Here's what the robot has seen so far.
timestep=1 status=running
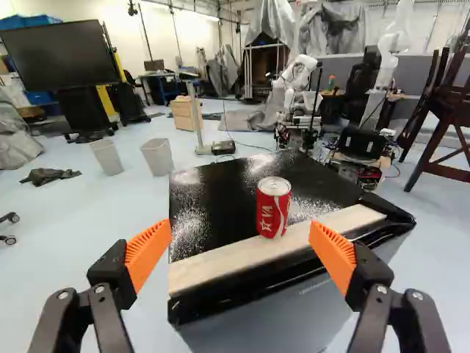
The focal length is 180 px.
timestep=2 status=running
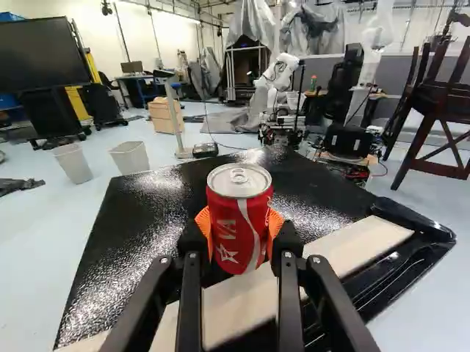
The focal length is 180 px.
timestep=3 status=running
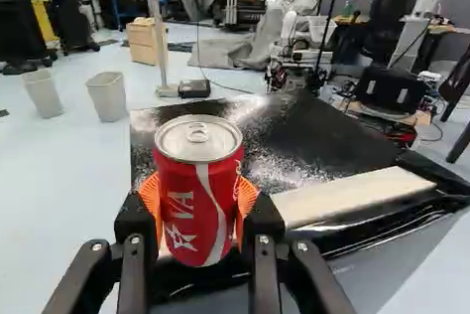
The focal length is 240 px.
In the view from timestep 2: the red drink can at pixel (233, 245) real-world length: 112 millimetres
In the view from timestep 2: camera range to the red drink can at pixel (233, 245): 158 millimetres
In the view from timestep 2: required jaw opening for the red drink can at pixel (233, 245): 49 millimetres
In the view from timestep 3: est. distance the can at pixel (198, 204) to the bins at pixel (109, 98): 2137 millimetres
